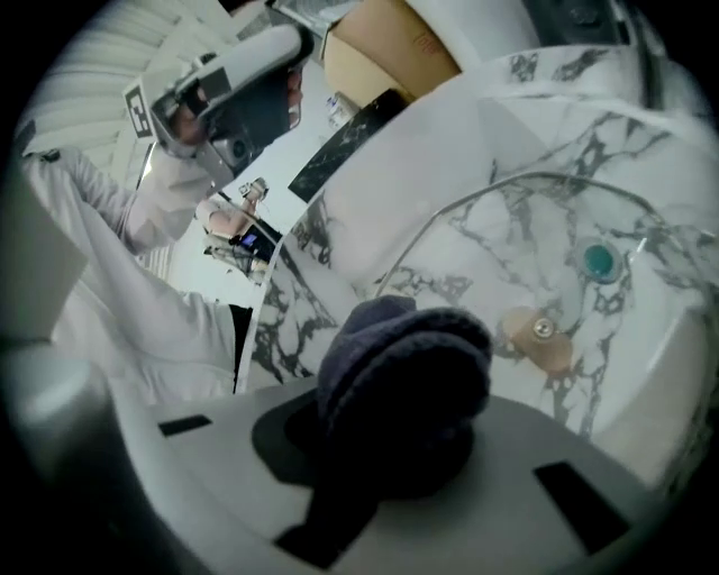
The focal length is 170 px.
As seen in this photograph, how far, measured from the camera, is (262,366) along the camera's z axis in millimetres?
93

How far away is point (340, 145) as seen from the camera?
46.3cm

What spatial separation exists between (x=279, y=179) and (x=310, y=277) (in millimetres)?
1237

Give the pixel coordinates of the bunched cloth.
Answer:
(410, 370)

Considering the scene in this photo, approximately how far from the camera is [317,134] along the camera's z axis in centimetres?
88.3

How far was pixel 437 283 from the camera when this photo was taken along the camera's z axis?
21.8 centimetres

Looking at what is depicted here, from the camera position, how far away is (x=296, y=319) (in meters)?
0.144

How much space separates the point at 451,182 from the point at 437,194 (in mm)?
29

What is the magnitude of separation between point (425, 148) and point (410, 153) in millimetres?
22

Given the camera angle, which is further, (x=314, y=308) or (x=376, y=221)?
(x=376, y=221)

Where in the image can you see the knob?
(539, 336)

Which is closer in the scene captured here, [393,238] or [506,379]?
[506,379]

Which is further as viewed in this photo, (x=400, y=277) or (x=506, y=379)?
(x=400, y=277)

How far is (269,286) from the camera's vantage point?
14.1cm

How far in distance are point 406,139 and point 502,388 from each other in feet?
0.943

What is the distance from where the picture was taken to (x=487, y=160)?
19.2cm

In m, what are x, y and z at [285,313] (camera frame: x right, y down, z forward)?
(-0.070, 0.023, 0.138)

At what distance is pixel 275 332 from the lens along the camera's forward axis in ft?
0.388

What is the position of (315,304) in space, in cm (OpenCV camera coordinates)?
(-5.6, 1.9, 18.0)
